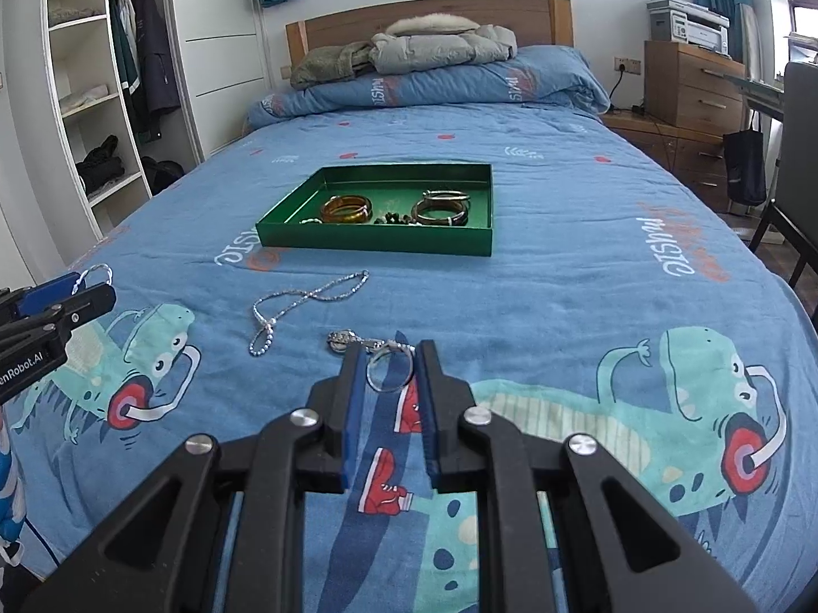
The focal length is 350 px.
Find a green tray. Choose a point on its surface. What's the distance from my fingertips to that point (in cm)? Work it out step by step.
Where the fingertips would meet: at (394, 354), depth ≈ 12.9 cm
Green tray: at (394, 187), depth ≈ 56.7 cm
Forward = object depth - fingertip depth = 56.7 - 12.9 = 43.8 cm
Right of the fingertips ≈ 0.4 cm
Down from the fingertips ≈ -15.3 cm
Distance = √(forward² + right² + down²) = √(43.8² + 0.4² + (-15.3)²) = 46.4 cm
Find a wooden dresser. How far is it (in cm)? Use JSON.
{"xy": [674, 147], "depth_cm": 118.2}
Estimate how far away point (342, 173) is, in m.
0.604
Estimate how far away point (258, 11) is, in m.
1.630
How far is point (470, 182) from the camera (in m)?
0.549
